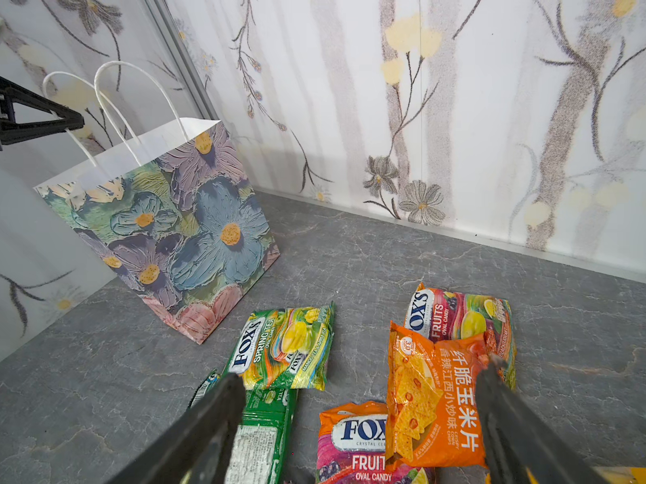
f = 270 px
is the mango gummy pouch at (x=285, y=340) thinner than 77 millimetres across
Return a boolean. false
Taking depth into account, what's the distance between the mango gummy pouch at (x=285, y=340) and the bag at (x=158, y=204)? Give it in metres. I'd say 0.241 metres.
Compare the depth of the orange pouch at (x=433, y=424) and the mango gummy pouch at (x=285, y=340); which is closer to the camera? The orange pouch is in front.
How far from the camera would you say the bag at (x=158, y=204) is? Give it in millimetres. It's about 359 millimetres away.
